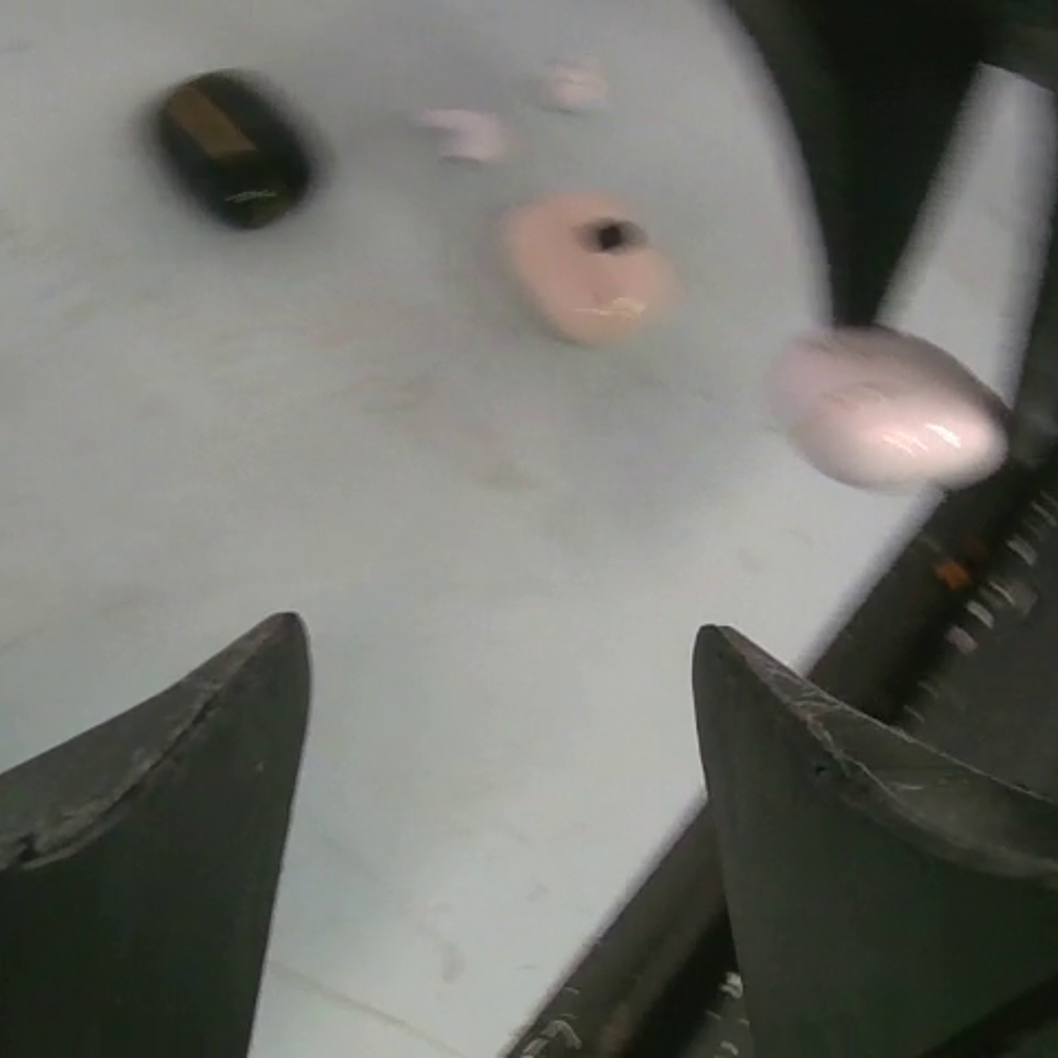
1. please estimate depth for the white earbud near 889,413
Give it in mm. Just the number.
209
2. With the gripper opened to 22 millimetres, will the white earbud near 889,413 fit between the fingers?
nope
